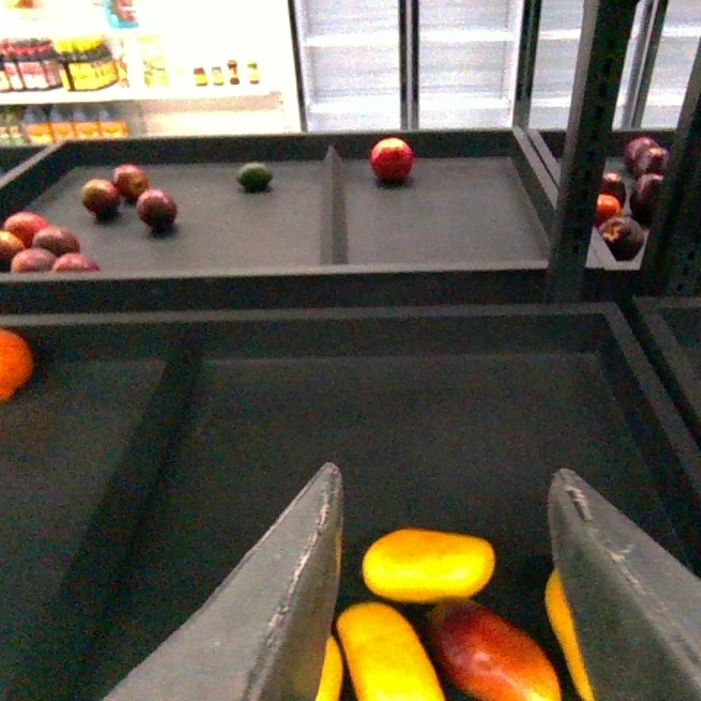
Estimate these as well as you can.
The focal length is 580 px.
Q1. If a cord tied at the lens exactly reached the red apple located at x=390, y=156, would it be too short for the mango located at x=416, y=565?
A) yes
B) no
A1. B)

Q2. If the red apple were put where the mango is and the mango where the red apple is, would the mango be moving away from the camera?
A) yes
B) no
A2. A)

